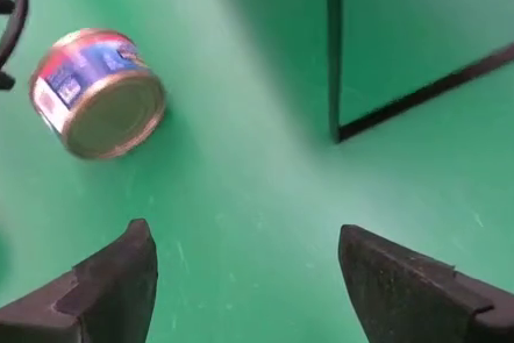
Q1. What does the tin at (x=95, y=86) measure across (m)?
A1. 0.07 m

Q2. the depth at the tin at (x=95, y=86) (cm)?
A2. 23 cm

